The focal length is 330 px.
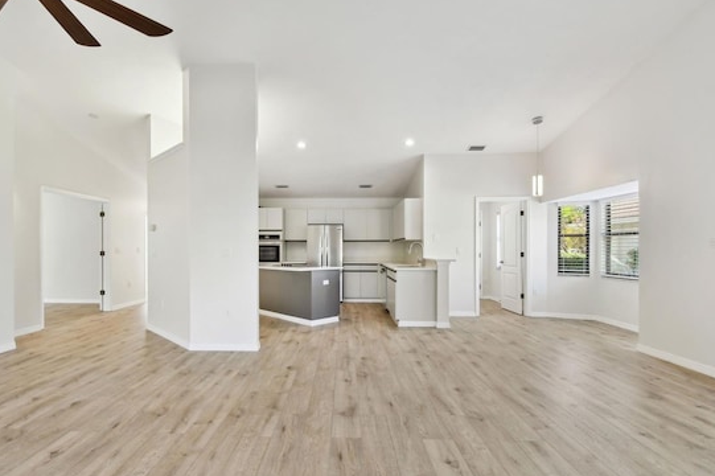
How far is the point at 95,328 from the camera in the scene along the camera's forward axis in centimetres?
485

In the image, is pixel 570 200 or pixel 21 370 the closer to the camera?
pixel 21 370

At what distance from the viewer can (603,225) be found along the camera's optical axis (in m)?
6.12

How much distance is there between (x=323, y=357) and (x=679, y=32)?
511 cm

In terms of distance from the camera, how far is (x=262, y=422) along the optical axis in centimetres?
227

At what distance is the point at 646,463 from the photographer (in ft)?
6.55

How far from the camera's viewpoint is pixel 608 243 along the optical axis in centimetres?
608

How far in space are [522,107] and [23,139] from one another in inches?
290

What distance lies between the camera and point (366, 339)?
458cm

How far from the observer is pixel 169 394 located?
2649 millimetres

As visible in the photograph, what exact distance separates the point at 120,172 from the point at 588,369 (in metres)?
8.33

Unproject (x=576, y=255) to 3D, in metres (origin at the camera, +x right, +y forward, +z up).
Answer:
(3.95, 6.34, -0.33)

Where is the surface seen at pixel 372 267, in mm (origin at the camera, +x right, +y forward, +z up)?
(305, 7929, -715)

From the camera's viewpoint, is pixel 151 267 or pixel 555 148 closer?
pixel 151 267

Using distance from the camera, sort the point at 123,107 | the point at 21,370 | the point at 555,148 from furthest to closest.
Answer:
the point at 555,148 > the point at 123,107 > the point at 21,370

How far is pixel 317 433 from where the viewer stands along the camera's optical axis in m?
2.16

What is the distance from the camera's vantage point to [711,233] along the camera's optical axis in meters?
3.54

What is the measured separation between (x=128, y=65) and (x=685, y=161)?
6.26 meters

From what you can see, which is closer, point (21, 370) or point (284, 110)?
point (21, 370)

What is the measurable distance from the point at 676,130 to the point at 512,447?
3920 mm

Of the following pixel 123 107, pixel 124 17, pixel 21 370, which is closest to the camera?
pixel 124 17

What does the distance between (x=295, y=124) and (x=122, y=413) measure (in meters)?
4.37

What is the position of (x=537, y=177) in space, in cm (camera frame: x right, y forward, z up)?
(269, 525, 90)
